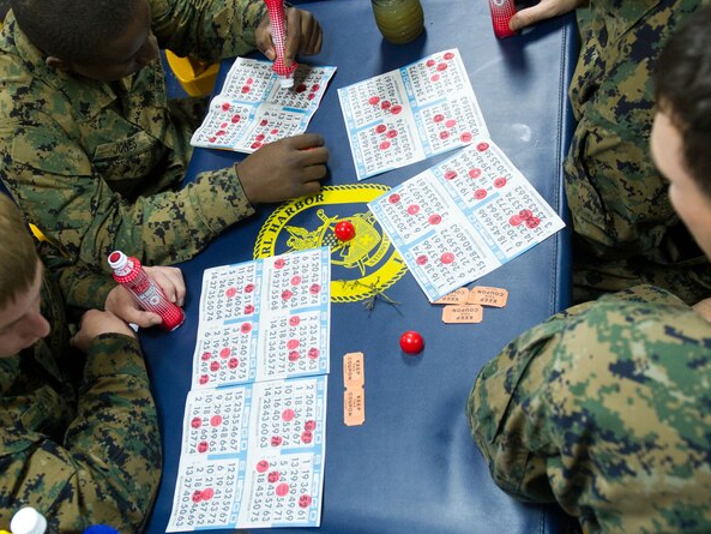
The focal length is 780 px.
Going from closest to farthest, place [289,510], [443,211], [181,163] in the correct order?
[289,510] → [443,211] → [181,163]

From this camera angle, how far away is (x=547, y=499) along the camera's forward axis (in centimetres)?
125

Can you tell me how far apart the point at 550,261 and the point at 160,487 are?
0.84 metres

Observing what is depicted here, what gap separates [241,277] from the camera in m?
1.66

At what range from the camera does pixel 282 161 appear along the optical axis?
168 centimetres

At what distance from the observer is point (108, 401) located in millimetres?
1496

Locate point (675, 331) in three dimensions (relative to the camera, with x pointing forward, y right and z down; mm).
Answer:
(964, 364, 73)

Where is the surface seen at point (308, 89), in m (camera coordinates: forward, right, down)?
(1.93, -0.12, -0.44)

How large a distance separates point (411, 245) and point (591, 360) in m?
0.61

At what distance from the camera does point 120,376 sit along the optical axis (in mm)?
1528

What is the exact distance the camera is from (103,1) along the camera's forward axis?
5.46 ft

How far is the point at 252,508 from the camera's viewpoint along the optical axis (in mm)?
1356

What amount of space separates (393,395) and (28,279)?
2.29ft

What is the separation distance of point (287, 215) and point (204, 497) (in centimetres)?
63

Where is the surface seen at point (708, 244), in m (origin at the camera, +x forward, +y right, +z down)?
(1.00, 0.41, -0.03)

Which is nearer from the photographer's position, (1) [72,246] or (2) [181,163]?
(1) [72,246]

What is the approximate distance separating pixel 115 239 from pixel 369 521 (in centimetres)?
93

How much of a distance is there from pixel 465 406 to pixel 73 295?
3.36 ft

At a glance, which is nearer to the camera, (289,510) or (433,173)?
(289,510)

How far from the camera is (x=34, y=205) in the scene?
5.87ft

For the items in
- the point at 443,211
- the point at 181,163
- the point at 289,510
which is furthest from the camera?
the point at 181,163

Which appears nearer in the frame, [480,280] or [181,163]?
[480,280]

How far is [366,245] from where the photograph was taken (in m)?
1.60
